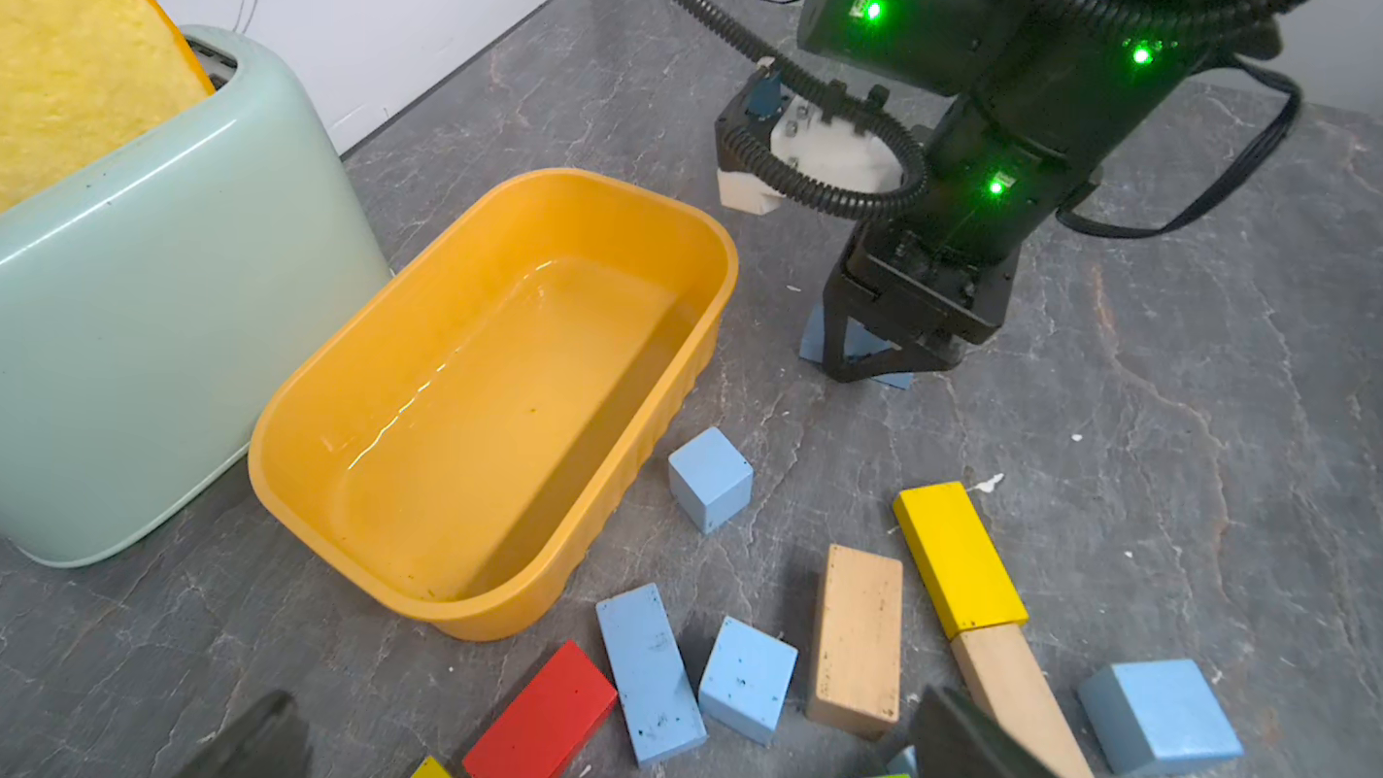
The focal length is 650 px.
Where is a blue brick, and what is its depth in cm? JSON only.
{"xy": [636, 630], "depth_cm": 28.0}
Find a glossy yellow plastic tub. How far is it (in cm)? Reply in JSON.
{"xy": [455, 444], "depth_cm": 35.9}
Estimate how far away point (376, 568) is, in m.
0.317
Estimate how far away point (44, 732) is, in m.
0.291
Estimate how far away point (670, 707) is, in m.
0.260
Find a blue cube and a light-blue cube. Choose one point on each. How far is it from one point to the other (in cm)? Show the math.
Blue cube: pixel (707, 472), depth ≈ 30.6 cm
Light-blue cube: pixel (1161, 724), depth ≈ 23.0 cm
Difference in the image plane ≈ 16.4 cm
Depth difference = 30.6 − 23.0 = 7.6 cm
Straight-line distance = √(difference in the image plane² + depth difference²) = √(16.4² + 7.6²) = 18.1 cm
